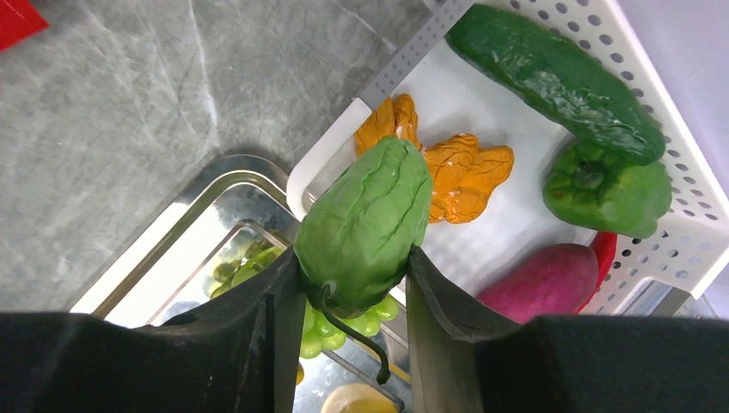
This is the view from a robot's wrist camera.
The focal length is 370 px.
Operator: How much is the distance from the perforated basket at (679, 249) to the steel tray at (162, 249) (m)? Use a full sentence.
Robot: The steel tray at (162, 249) lies at a distance from the perforated basket at (679, 249) of about 0.405 m.
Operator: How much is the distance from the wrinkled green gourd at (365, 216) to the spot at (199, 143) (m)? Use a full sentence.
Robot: The spot at (199, 143) lies at a distance from the wrinkled green gourd at (365, 216) of about 0.164 m.
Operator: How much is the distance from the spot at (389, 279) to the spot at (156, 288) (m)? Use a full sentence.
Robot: The spot at (156, 288) lies at a distance from the spot at (389, 279) of about 0.202 m.
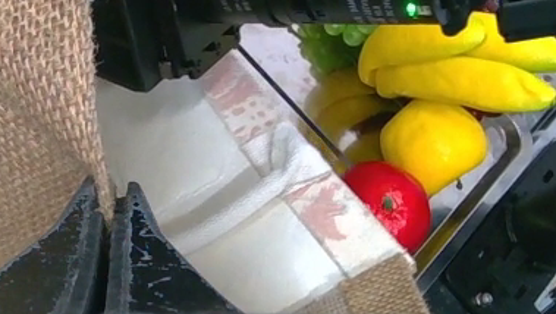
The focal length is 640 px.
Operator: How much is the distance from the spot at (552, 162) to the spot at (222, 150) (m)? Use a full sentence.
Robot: The spot at (222, 150) lies at a distance from the spot at (552, 162) of about 0.424 m.
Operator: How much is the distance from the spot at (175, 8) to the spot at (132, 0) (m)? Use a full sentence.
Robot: The spot at (132, 0) lies at a distance from the spot at (175, 8) of about 0.018 m.
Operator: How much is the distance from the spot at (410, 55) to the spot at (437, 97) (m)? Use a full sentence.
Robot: The spot at (437, 97) lies at a distance from the spot at (410, 55) of about 0.038 m.
